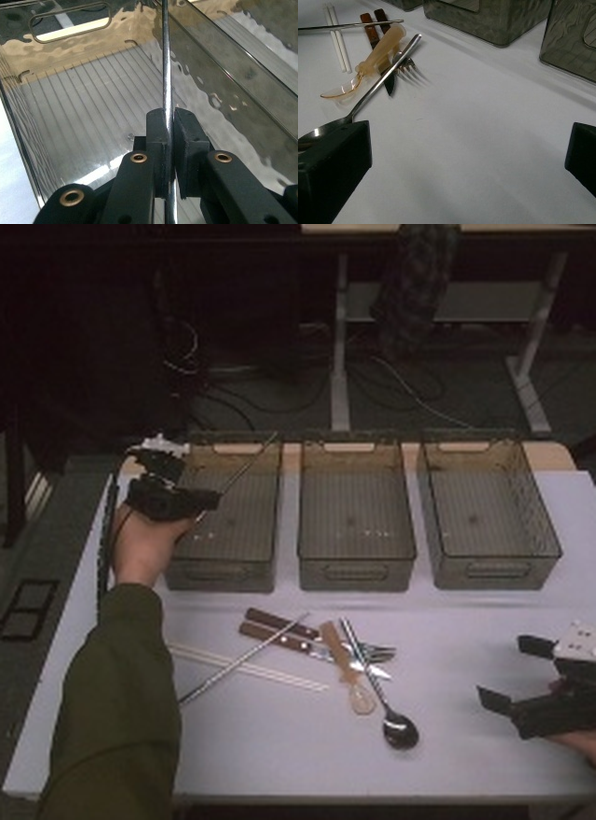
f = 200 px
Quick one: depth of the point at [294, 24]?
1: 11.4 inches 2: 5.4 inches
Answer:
1
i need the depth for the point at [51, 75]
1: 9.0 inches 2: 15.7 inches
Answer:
1
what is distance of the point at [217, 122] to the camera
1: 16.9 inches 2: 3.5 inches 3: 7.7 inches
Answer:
3
